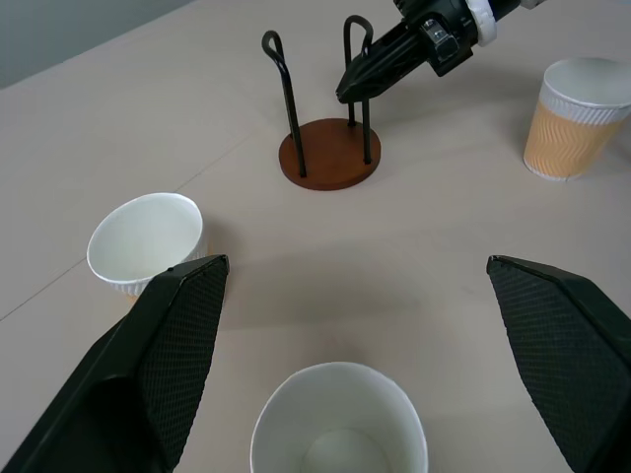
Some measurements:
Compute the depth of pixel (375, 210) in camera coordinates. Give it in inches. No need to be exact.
14 inches
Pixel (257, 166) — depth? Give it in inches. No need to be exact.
16 inches
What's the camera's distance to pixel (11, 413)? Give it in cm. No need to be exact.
28 centimetres
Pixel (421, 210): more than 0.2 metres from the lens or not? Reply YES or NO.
YES
